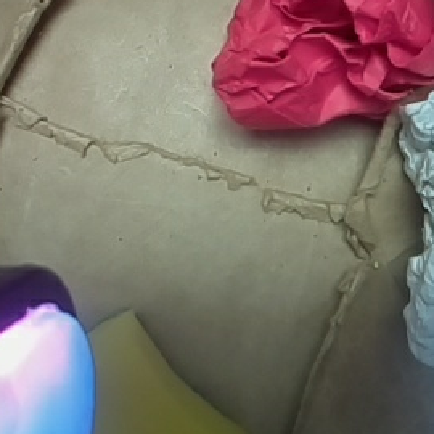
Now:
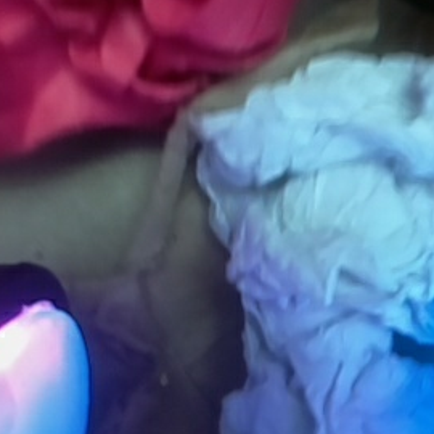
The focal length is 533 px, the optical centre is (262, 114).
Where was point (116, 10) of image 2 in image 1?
[371, 55]
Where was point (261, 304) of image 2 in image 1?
[432, 203]
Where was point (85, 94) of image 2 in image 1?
[351, 95]
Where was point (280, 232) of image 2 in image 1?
out of view
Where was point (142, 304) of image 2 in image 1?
[362, 216]
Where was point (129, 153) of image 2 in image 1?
[354, 133]
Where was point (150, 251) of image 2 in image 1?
[368, 186]
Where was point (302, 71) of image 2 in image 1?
out of view
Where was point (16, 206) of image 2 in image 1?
[295, 159]
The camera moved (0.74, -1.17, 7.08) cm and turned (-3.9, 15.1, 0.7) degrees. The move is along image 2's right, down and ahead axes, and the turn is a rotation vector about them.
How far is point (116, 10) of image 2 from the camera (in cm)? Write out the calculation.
Same point in image 1: (371, 55)
Lens distortion: small
Corrected for the turn = (371, 55) rotated by (3.9, -15.1, -0.7) degrees = (228, 19)
Disparity in x = 228 - 116 = 112 px
Pixels from centre = 228 - 262 = -34 px
Depth = (focal length · move right - pixels from centre · move ahead) / disparity = (533 · 0.74 - (-34) · 7.08) / 112 = (394.42 - (-240.72)) / 112 = 635.14 / 112 = 5.7 cm
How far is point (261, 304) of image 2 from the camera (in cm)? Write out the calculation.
Same point in image 1: (432, 203)
Lens distortion: small
Corrected for the turn = (432, 203) rotated by (3.9, -15.1, -0.7) degrees = (286, 162)
Disparity in y = 162 - 304 = -142 px
Pixels from centre = 162 - 114 = 48 px
Depth = (focal length · move down - pixels from centre · move ahead) / disparity = (533 · (-1.17) - 48 · 7.08) / (-142) = (-623.61 - 339.84) / (-142) = -963.45 / (-142) = 6.8 cm
